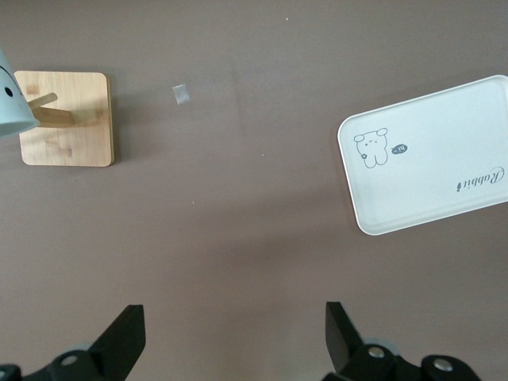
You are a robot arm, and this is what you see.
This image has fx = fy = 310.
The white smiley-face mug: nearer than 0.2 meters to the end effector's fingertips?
No.

